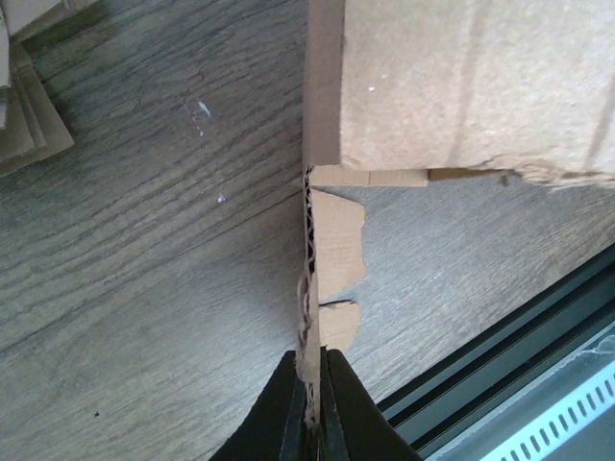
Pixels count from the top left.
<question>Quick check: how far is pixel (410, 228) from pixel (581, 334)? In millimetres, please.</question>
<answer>193</answer>
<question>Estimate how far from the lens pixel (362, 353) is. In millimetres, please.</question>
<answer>296</answer>
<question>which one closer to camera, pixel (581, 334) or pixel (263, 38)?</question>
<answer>pixel (263, 38)</answer>
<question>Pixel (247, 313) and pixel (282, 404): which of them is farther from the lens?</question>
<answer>pixel (247, 313)</answer>
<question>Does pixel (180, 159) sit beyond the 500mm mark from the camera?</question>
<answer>no</answer>
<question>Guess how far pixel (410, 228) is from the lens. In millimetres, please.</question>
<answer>297</answer>
